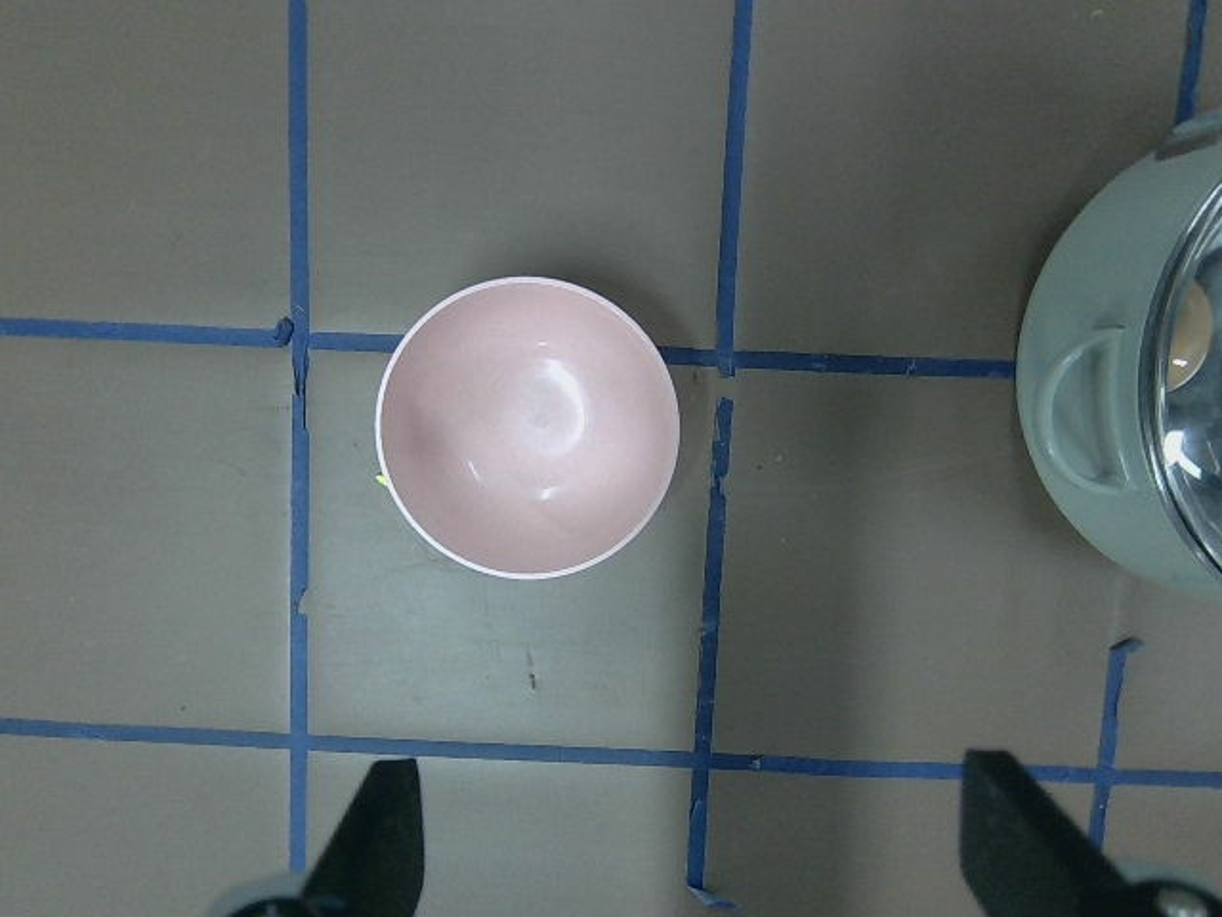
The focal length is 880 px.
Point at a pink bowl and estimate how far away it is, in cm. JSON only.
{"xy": [527, 409], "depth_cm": 49.4}
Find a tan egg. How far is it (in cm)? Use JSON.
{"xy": [1186, 362], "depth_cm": 43.7}
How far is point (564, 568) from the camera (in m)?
0.450
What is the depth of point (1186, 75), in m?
0.474
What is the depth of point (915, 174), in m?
0.482
